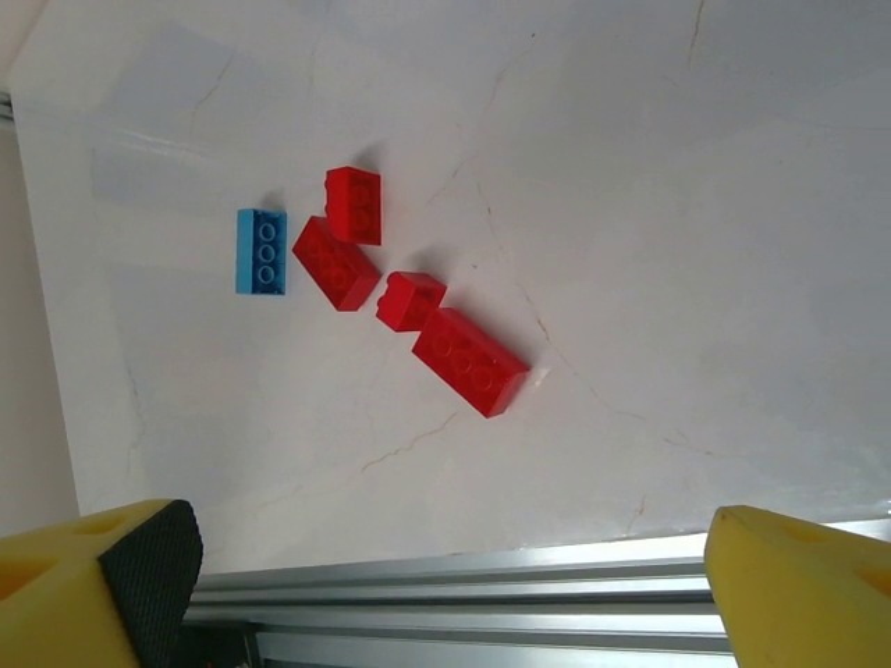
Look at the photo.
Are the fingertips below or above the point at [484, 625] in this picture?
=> above
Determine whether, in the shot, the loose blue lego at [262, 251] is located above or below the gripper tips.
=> above
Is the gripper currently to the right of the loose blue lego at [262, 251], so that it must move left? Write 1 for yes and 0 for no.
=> 1
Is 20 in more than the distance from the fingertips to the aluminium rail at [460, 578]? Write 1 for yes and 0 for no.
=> 1
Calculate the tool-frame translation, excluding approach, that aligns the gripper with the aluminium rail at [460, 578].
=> 0.3 in right, 8.7 in down
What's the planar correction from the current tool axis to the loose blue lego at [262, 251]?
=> 5.6 in left, 2.3 in down
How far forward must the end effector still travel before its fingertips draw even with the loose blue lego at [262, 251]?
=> 13.1 in
